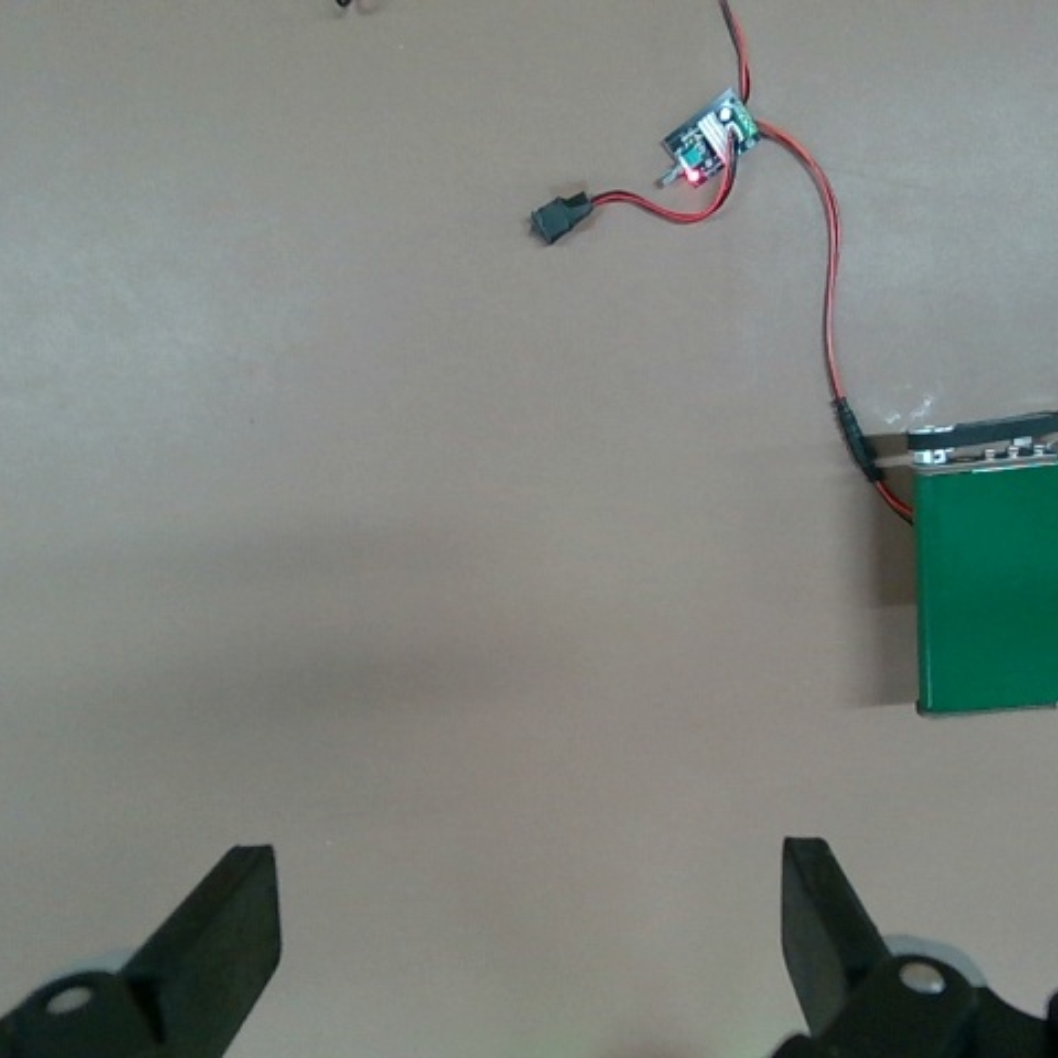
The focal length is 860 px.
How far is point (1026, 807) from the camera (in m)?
0.609
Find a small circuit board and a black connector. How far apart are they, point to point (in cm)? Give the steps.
Small circuit board: pixel (721, 131), depth ≈ 51.3 cm
Black connector: pixel (554, 219), depth ≈ 52.4 cm
Offset in the image plane ≈ 11.3 cm
Depth offset = 52.4 - 51.3 = 1.1 cm
Distance = sqrt(offset in the image plane^2 + depth offset^2) = sqrt(11.3^2 + 1.1^2) = 11.4 cm
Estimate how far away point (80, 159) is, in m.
0.534
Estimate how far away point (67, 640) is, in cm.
60.0
